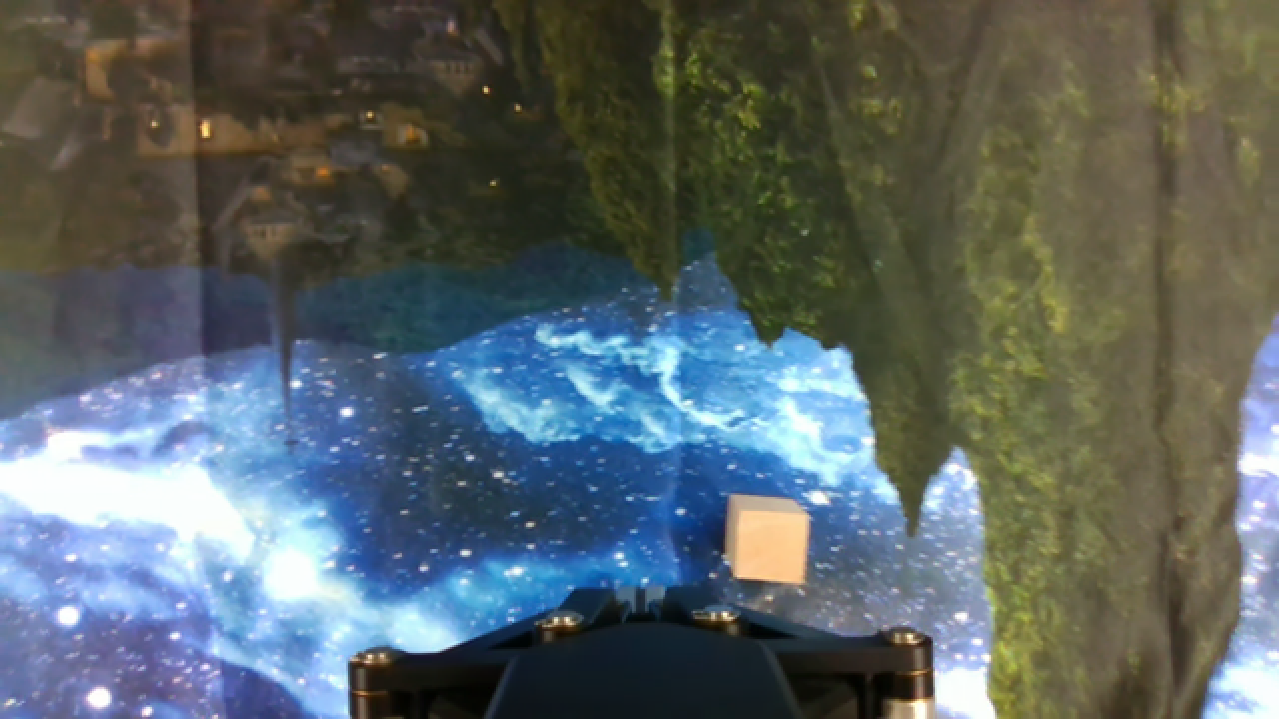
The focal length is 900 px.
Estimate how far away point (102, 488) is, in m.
0.394
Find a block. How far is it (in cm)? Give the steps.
Pixel: (766, 550)
Endpoints: (764, 579), (771, 498)
Size in the image = √((771 − 764)² + (579 − 498)²) = 81 px
Physical size ≈ 3.4 cm
Depth = focal length × physical size / size in the image = 900 × 3.4 / 81 = 37.8 cm
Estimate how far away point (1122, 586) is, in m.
0.417
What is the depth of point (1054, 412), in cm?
40.8
